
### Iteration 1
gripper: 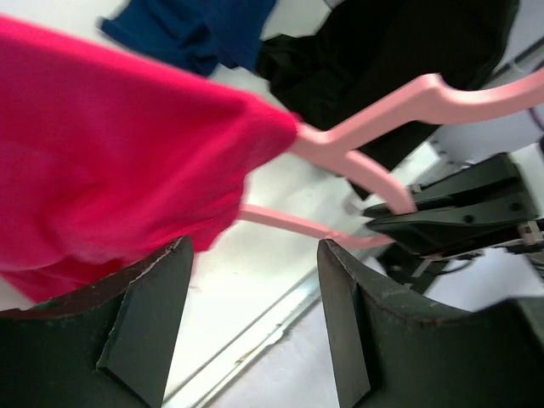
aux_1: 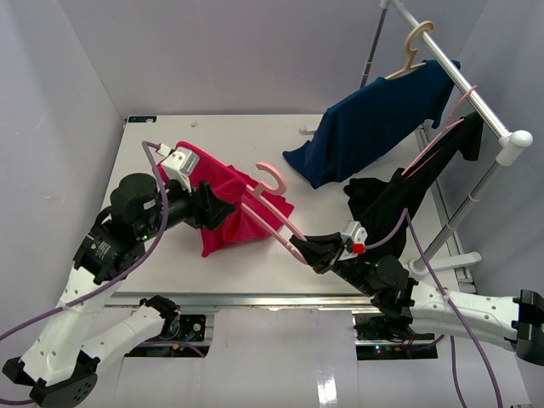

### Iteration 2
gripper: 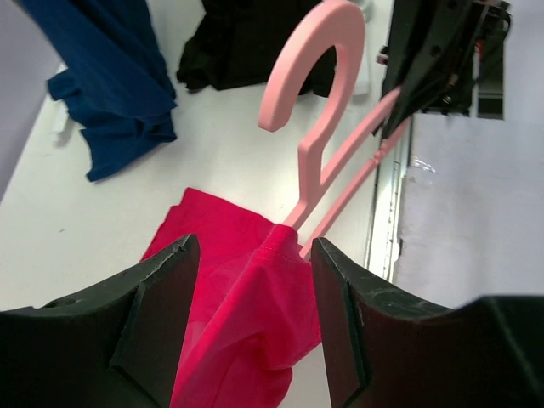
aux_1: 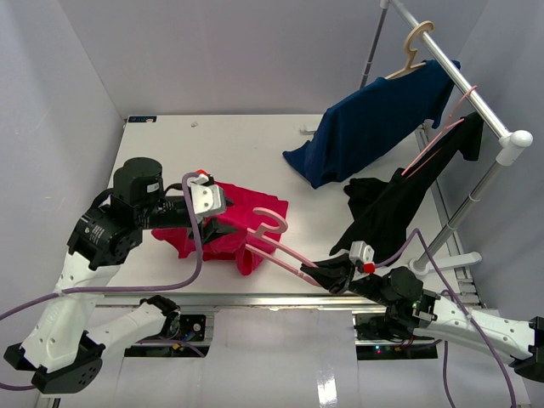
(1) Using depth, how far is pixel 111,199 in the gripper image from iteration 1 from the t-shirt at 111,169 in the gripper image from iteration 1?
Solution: around 14 millimeters
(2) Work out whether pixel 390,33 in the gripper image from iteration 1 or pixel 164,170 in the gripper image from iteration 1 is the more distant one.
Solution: pixel 390,33 in the gripper image from iteration 1
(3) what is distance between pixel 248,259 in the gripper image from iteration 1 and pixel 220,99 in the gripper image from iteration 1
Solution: around 389 millimeters
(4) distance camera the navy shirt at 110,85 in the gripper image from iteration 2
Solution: around 406 millimeters
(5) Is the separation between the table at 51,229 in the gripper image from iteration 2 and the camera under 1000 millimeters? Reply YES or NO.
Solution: YES
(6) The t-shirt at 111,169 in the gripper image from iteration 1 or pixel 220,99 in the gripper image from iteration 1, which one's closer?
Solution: pixel 220,99 in the gripper image from iteration 1
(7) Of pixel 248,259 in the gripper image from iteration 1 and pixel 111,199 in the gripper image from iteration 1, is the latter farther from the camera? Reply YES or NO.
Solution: NO
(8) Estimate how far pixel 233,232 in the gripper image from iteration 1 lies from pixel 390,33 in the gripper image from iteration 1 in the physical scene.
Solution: around 376 millimeters
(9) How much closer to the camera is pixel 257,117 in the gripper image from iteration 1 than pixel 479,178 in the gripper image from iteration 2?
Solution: 340 millimeters
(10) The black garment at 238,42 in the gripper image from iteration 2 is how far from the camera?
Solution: around 628 millimeters
